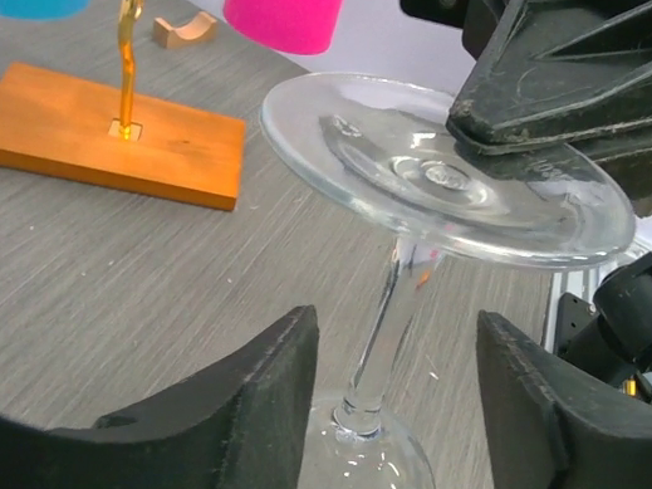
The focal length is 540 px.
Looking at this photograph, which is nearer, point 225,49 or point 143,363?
point 143,363

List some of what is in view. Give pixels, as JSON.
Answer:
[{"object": "stem", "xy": [390, 316]}]

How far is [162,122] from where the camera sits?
0.55 m

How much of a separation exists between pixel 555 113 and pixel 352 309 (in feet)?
1.30

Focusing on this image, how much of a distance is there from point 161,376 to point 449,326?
0.26m

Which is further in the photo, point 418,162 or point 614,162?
point 614,162

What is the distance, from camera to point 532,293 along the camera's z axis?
0.59m

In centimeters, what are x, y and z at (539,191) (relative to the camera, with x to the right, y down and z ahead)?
(4.0, -1.0, 9.7)

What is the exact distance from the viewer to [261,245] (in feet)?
1.68

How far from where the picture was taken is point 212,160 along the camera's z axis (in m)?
0.54

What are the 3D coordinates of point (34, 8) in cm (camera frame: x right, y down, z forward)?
(-16.1, -13.2, 33.0)

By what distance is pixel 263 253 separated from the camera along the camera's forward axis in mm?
508

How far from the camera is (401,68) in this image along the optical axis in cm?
72.0

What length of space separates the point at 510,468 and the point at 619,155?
79 millimetres

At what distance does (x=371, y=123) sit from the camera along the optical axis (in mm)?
102

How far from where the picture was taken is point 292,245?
525 millimetres

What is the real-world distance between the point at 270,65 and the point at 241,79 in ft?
0.20

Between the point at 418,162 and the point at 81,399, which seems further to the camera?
the point at 81,399
